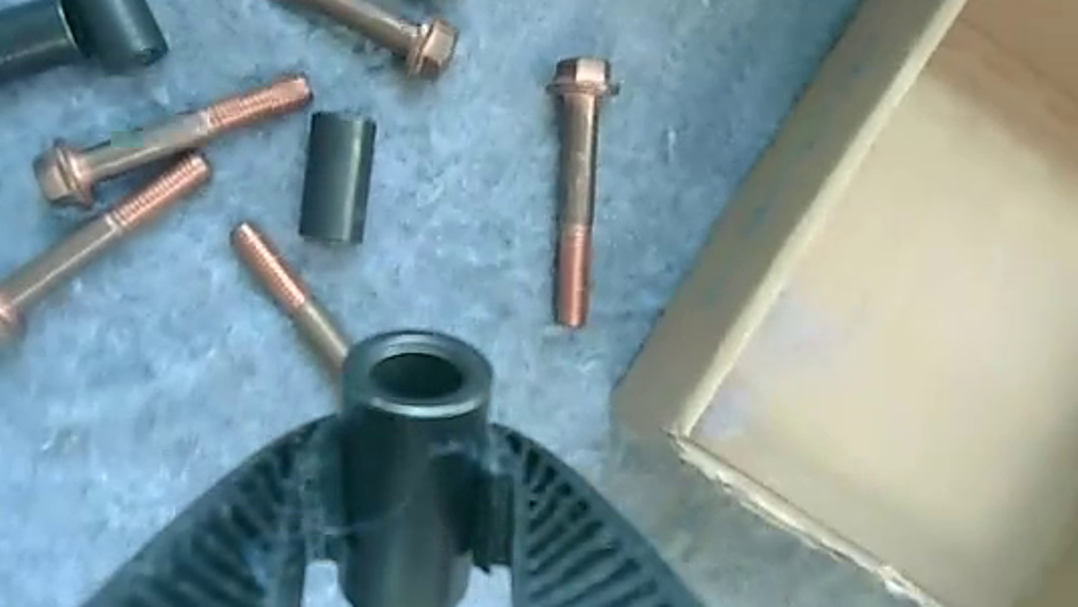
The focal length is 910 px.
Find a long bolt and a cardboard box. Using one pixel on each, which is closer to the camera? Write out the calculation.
Long bolt: pixel (583, 79), depth ≈ 24.7 cm
Cardboard box: pixel (861, 357), depth ≈ 27.2 cm
Compare the depths: 24.7 < 27.2
Closer to the camera: long bolt
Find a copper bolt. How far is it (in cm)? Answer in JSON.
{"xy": [426, 45], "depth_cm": 24.5}
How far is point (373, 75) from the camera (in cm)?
25.7
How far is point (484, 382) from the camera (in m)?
0.111
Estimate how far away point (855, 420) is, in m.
0.273
